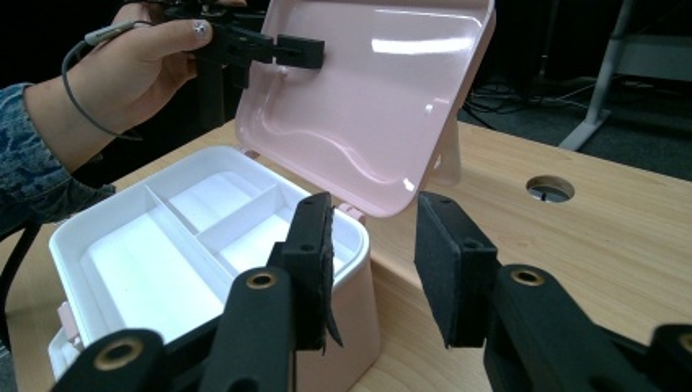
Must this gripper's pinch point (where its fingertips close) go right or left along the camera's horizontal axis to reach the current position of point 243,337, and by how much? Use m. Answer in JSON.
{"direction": "left", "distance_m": 0.024}

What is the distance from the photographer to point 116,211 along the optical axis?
297 millimetres

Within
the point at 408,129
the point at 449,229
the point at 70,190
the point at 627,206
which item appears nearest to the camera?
the point at 449,229

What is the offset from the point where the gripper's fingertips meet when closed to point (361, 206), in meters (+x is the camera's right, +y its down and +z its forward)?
(0.003, 0.002, 0.155)

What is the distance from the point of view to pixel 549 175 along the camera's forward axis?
0.42 meters

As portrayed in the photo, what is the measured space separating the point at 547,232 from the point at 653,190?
13.5 centimetres

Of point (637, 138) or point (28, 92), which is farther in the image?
point (637, 138)

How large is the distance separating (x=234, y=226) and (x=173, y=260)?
5.3cm

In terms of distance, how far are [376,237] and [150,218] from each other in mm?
221

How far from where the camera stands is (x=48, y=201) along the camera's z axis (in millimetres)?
296

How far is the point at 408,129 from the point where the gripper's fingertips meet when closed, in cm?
15.9

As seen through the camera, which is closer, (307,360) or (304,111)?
(307,360)

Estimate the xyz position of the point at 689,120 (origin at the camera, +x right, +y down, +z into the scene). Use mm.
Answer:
(1490, -327, 1529)

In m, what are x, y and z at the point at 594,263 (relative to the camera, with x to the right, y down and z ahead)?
(0.229, 0.062, 0.323)

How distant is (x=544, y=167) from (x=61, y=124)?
1.631ft

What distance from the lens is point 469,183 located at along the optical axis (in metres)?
0.43

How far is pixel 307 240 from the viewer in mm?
77

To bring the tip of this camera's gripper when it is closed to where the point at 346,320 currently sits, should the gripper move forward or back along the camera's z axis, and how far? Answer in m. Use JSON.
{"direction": "forward", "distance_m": 0.111}

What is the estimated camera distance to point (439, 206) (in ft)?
0.31

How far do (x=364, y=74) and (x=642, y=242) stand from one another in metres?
0.30

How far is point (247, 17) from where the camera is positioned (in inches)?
12.88

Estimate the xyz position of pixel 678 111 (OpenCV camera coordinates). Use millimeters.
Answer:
(1491, -376, 1582)

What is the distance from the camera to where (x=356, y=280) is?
0.21 meters

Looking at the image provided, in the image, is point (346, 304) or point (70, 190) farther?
point (70, 190)

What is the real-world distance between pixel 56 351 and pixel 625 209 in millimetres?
502

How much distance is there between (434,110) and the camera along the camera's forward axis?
0.24 m

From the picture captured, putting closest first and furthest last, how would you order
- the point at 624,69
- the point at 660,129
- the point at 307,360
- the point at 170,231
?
the point at 307,360, the point at 170,231, the point at 624,69, the point at 660,129
